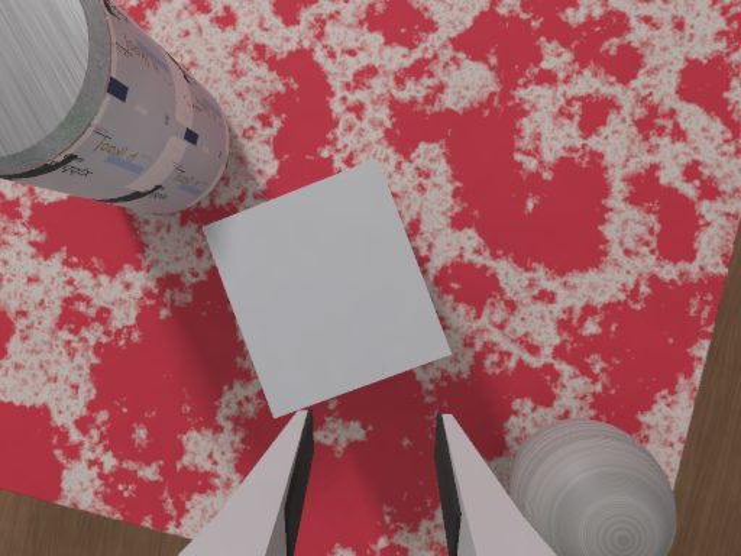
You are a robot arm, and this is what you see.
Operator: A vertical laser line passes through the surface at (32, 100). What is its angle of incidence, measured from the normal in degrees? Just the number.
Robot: 0
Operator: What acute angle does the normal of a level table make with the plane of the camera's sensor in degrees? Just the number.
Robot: 86
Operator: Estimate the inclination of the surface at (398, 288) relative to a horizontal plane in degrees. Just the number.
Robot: 0
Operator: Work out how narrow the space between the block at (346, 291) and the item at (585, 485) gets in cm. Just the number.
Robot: 6.2
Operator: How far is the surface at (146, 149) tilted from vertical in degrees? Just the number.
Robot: 0
